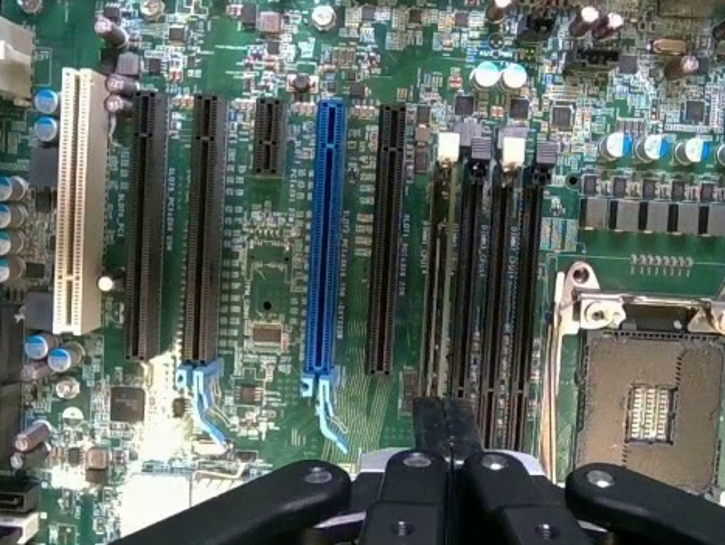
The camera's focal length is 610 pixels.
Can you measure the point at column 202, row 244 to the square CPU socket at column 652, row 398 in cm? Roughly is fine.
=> About 16 centimetres.
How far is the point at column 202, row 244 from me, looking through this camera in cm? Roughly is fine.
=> Estimated at 20 centimetres.
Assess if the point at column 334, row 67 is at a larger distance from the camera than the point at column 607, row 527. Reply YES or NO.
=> YES.
